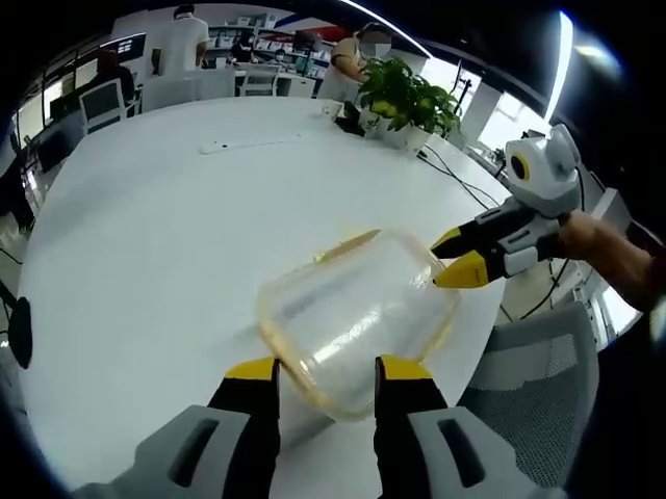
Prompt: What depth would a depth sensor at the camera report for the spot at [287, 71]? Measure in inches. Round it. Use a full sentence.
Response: Relative to the camera, the spot at [287, 71] sits at a depth of 126in.

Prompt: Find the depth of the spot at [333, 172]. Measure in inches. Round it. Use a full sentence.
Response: The camera sees the spot at [333, 172] at a depth of 16in.

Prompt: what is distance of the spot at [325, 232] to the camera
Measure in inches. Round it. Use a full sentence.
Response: The camera is separated from the spot at [325, 232] by 12in.

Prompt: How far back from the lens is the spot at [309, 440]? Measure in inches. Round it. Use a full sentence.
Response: The spot at [309, 440] sits 5in from the camera.

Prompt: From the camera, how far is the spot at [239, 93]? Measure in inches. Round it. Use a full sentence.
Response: The camera sees the spot at [239, 93] at a depth of 86in.

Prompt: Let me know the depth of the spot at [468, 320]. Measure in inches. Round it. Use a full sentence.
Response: The range from the camera to the spot at [468, 320] is 11in.

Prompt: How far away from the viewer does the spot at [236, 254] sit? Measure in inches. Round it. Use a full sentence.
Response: From the lens, the spot at [236, 254] is about 9in away.

